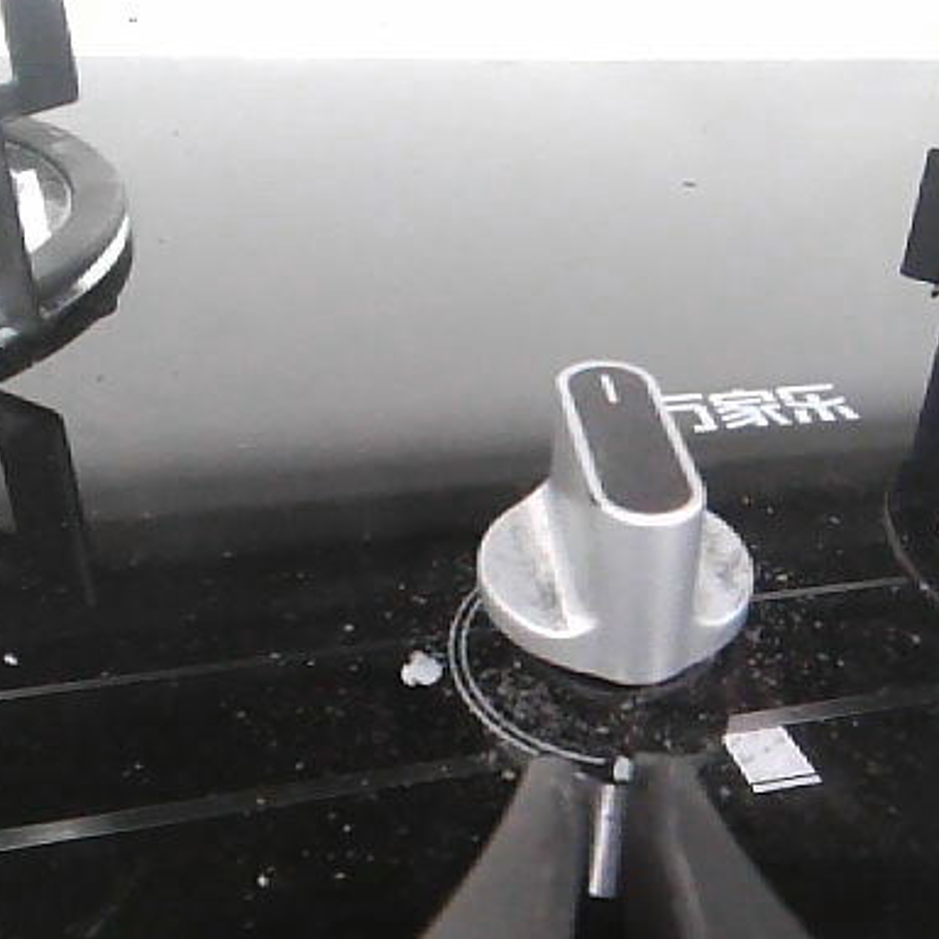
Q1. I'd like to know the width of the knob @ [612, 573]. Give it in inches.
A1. 1.5 in

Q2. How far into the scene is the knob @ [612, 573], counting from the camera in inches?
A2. 6.6 in

